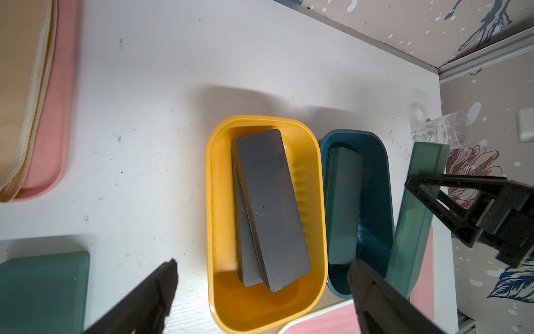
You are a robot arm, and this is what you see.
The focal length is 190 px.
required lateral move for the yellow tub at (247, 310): left
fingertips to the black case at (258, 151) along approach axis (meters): 0.164
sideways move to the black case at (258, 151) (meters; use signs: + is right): -0.006
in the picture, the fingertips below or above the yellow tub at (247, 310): above
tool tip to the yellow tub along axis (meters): 0.072
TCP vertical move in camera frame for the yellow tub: down
